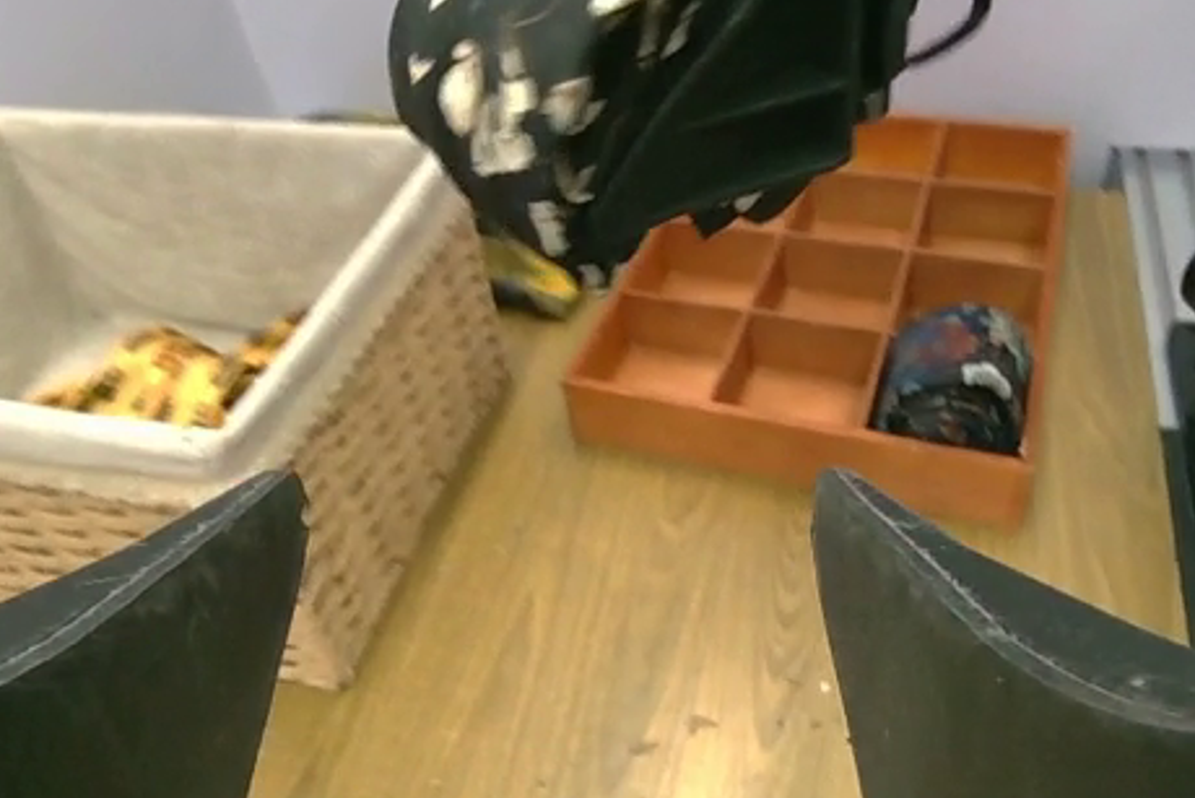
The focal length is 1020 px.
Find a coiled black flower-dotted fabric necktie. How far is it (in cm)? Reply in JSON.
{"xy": [554, 3], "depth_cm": 21.6}
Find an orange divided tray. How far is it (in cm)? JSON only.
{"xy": [733, 354], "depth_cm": 61.7}
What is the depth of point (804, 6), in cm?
25.5
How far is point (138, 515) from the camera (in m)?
0.449
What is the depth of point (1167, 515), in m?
0.536
